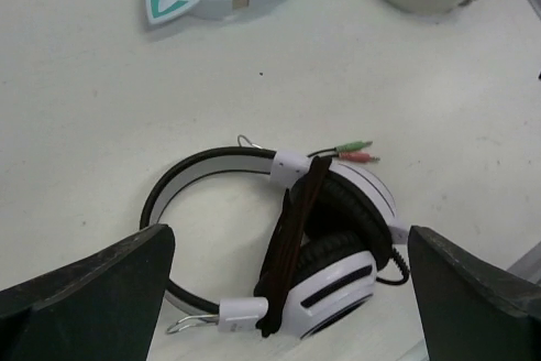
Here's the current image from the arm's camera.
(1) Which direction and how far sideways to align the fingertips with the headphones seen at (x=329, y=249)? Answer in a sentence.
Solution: Compared with the fingertips, the headphones seen at (x=329, y=249) sit off to the side by 23 millimetres to the right.
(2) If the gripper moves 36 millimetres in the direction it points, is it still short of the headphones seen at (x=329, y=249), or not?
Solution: Yes.
